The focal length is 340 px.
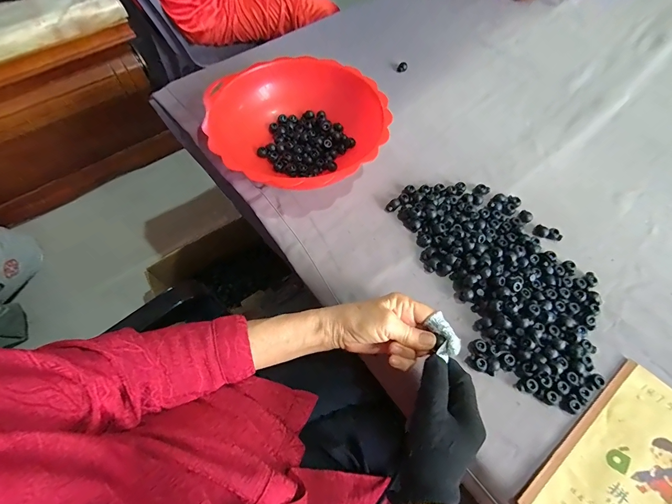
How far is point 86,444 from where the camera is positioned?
0.22m

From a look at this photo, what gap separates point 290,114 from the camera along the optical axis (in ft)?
1.77

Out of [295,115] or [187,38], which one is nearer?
[295,115]

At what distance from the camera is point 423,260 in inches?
17.01

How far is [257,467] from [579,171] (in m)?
0.58

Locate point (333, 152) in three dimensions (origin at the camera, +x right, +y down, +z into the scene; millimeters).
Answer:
(-3, -147, 501)

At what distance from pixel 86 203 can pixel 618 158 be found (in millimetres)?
1461

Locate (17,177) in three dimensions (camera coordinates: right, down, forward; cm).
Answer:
(-94.9, -22.2, 100.6)

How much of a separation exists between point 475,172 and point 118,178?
1.21m

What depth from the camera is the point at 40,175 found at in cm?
104.0

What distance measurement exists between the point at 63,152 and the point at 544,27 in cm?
131.4

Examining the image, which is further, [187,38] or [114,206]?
[114,206]

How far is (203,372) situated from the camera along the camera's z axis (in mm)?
328

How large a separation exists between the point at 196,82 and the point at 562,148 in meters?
0.62

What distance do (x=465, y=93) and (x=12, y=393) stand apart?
0.69 metres

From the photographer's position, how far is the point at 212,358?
1.074 ft

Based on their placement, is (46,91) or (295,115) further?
(46,91)

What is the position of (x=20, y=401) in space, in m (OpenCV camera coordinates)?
(-0.200, 0.095, 0.214)

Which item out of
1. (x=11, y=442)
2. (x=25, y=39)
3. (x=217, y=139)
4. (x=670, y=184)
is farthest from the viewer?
(x=25, y=39)

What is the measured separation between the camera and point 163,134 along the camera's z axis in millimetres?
1174

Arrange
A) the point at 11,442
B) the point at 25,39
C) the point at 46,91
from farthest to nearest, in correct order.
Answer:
the point at 46,91 > the point at 25,39 > the point at 11,442

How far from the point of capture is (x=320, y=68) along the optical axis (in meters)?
0.49

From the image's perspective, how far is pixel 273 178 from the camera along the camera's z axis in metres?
0.40
